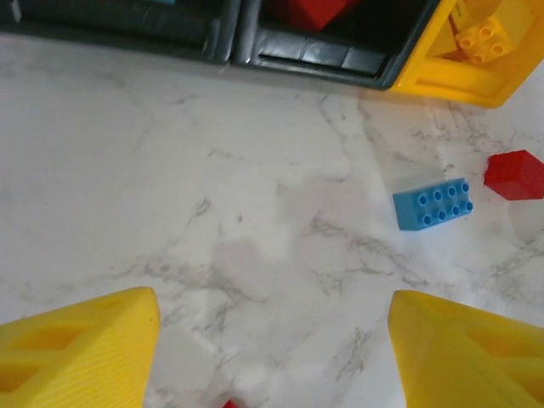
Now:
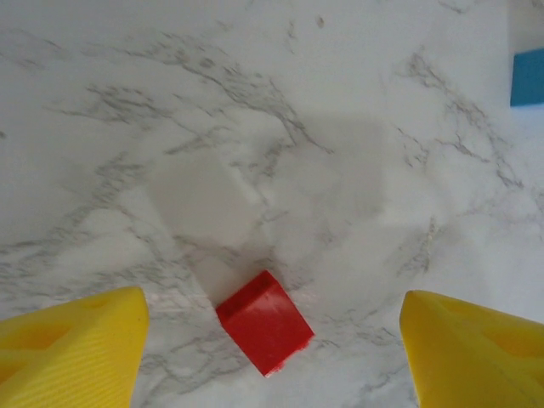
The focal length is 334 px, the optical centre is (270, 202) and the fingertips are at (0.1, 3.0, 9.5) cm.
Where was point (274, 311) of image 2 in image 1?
out of view
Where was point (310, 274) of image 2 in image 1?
[265, 394]
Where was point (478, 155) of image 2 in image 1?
[383, 271]
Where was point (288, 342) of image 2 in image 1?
out of view
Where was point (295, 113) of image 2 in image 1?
[232, 283]
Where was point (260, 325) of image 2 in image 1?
out of view
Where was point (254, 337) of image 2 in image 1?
out of view
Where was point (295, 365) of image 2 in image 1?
out of view
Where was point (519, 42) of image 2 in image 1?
[394, 185]
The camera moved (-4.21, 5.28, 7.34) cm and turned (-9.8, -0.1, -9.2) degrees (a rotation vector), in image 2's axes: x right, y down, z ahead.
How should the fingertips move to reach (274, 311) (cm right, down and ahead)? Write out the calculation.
Match in image 1: out of view, so can't triangulate
Depth by eye ≈ 15.1 cm
Right of the camera = (x - centre x) × depth / focal length = (274 - 270) × 15.1 / 334 = 0.2 cm
Down from the camera = (y - centre y) × depth / focal length = (311 - 202) × 15.1 / 334 = 4.9 cm
From the fingertips = (right, down, depth) - fingertips = (0.2, 4.9, 15.1) - (0.1, 3.0, 9.5) = (0.1, 1.9, 5.6) cm
Between the fingers? no
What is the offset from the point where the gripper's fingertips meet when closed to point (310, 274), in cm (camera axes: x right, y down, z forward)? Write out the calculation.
Match in image 1: (265, 394)
Lens distortion: small
Corrected for the turn = (265, 394) rotated by (9.8, 0.1, 9.2) degrees = (242, 321)
Shift in x = 242 - 310 = -68 px
Pixels from centre = 242 - 270 = -28 px
Depth = (focal length × move right - pixels from centre × move ahead) / shift = (334 × (-4.21) - (-28) × 7.34) / (-68) = (-1406.14 - (-205.52)) / (-68) = -1200.62 / (-68) = 17.7 cm
Right of the camera = (x - centre x) × depth / focal length = (310 - 270) × 17.7 / 334 = 2.1 cm
Down from the camera = (y - centre y) × depth / focal length = (274 - 202) × 17.7 / 334 = 3.8 cm
From the fingertips = (right, down, depth) - fingertips = (2.1, 3.8, 17.7) - (0.1, 3.0, 9.5) = (2.0, 0.8, 8.2) cm
Between the fingers? no
